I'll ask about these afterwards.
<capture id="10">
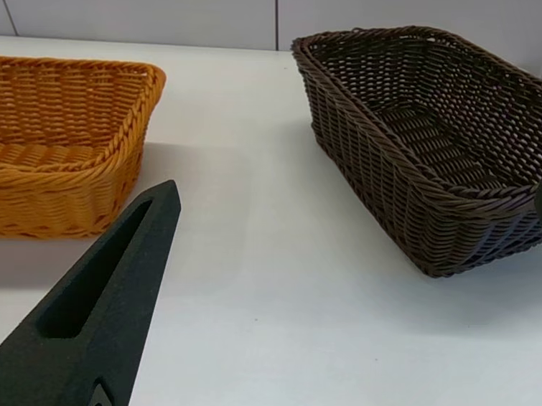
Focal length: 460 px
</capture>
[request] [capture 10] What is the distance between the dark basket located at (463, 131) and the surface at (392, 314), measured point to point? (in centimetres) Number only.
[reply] 27.2
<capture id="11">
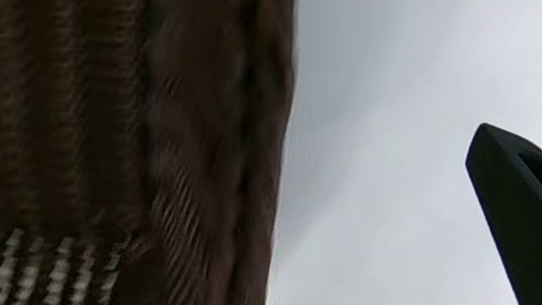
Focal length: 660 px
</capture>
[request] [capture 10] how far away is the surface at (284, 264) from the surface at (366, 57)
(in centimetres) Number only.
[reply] 28.2
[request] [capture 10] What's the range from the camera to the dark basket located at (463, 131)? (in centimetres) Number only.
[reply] 50.5
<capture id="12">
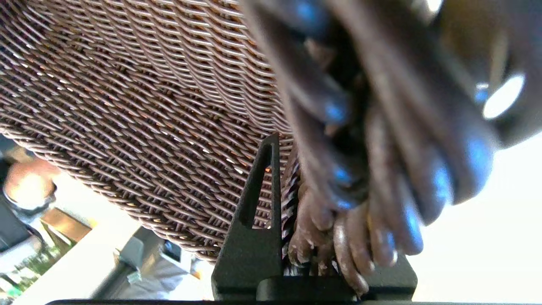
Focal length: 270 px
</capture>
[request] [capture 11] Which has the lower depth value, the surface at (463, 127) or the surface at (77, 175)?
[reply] surface at (77, 175)
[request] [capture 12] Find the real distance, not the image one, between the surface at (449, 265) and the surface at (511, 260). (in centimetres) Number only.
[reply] 6.7
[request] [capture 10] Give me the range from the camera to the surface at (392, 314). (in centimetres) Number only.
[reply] 32.8
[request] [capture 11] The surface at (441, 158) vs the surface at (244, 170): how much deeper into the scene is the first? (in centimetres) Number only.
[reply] 10.2
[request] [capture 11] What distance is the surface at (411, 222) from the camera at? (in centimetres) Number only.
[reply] 31.9
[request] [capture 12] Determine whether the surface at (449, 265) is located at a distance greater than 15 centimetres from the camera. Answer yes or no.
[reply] Yes
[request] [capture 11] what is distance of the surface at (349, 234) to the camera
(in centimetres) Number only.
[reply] 31.9
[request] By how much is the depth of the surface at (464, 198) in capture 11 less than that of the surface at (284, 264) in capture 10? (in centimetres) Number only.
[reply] 5.8
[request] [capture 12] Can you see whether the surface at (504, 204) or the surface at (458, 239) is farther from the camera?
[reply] surface at (458, 239)
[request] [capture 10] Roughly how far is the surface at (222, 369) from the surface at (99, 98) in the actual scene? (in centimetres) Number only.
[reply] 30.8
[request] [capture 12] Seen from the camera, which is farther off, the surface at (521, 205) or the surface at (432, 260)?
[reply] surface at (432, 260)
